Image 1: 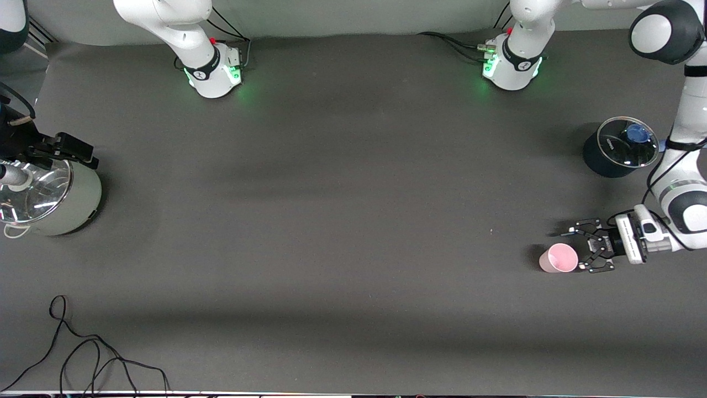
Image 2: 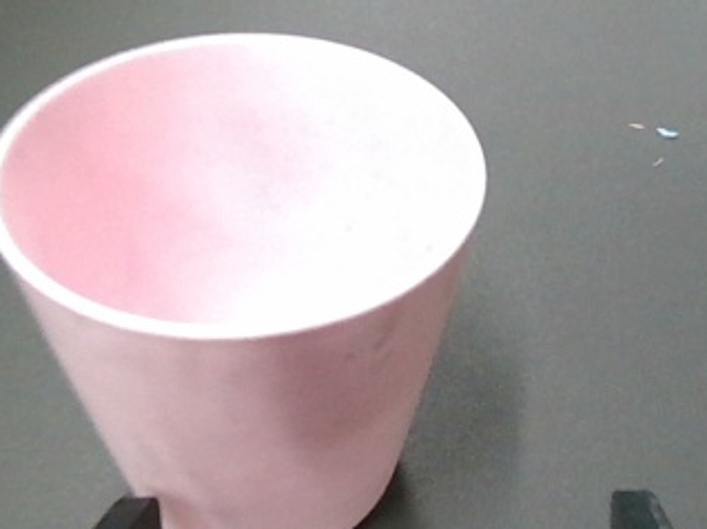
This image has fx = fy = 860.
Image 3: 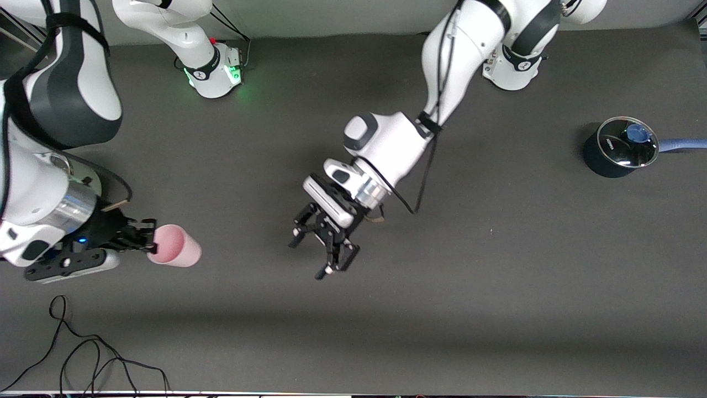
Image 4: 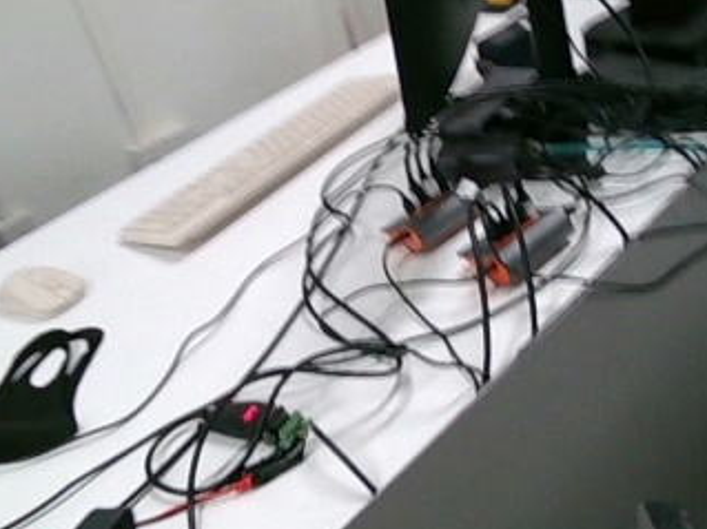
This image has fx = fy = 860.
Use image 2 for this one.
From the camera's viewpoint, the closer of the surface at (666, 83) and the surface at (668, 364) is the surface at (668, 364).
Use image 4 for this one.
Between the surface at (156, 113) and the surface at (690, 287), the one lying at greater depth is the surface at (156, 113).
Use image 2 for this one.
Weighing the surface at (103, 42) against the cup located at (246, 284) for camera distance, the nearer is the cup located at (246, 284).
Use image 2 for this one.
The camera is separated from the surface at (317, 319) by eleven centimetres.
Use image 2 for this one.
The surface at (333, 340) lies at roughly twelve centimetres from the camera.
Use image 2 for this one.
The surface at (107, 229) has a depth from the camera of sixteen centimetres.
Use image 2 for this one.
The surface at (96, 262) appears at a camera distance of sixteen centimetres.
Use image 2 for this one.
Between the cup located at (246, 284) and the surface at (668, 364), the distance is eleven centimetres.
